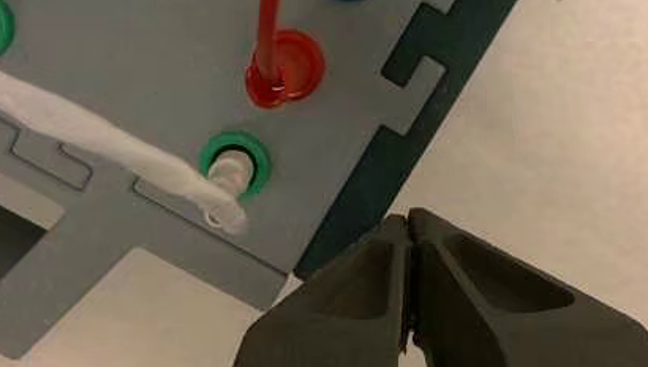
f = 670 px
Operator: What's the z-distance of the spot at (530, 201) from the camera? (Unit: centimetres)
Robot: roughly 22.4cm
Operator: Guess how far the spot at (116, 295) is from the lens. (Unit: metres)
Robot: roughly 0.241m
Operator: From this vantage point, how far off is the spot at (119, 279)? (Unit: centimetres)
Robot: roughly 23.9cm
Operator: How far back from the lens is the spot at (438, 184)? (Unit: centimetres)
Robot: roughly 22.4cm
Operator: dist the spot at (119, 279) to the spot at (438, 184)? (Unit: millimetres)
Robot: roughly 114mm
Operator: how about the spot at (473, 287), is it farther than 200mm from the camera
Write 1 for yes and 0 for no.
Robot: 0
